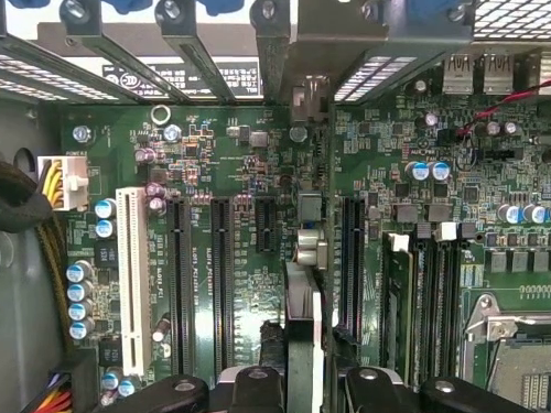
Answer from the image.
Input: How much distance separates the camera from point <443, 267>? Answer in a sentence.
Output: From the lens, point <443, 267> is about 8 in away.
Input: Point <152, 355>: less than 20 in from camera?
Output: Yes.
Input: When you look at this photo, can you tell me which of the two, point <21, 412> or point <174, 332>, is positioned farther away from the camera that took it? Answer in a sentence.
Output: Given point <21, 412> and point <174, 332>, the farther one from the lens is point <174, 332>.
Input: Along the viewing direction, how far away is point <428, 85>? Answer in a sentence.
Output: From the lens, point <428, 85> is about 8 in away.
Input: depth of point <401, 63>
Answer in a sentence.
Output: As far as I can tell, point <401, 63> is 5 in from the camera.
